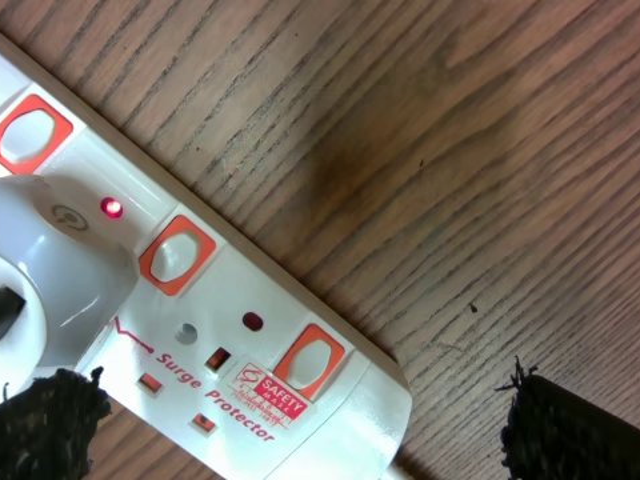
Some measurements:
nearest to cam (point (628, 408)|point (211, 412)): point (211, 412)
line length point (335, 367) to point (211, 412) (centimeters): 4.4
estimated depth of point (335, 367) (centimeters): 14.3
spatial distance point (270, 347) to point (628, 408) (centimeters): 15.0
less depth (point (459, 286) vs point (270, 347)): point (270, 347)
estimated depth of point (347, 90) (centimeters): 14.5
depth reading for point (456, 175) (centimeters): 15.2
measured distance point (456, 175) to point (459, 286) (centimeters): 4.1
